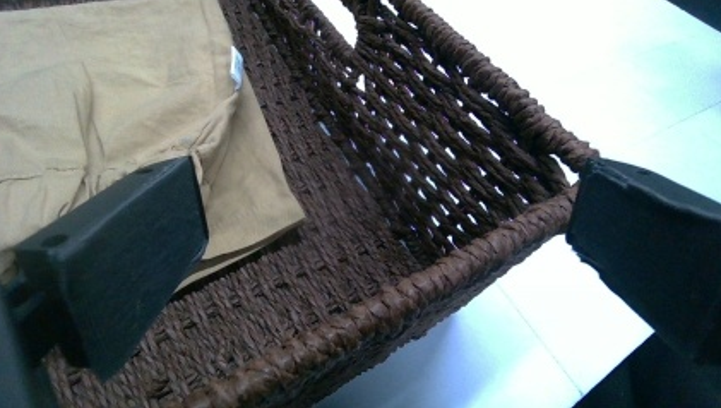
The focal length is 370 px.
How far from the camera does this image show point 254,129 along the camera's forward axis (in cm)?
24.0

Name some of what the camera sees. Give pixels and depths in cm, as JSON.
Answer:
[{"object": "small white label", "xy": [237, 69], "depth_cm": 22.5}]

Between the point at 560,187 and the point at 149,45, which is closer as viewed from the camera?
the point at 560,187

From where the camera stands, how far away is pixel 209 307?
18.4 centimetres

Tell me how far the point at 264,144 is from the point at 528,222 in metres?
0.18

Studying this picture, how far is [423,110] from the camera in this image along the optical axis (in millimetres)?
178

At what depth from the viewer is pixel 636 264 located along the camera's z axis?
6.9 cm

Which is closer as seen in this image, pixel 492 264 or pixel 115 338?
pixel 115 338

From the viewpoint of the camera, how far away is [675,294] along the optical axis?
63mm

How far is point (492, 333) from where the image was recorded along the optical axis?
0.678ft

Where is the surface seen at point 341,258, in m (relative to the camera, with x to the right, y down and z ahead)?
(-0.011, 0.031, 0.212)

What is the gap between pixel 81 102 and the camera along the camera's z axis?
0.679ft

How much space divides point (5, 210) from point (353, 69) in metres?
0.18

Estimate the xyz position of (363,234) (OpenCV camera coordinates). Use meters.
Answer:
(0.002, 0.018, 0.222)

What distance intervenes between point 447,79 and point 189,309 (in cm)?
16.2

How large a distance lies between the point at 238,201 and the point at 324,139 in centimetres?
7.9

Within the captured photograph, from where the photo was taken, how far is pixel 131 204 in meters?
0.06

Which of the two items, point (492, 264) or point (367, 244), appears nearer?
point (492, 264)
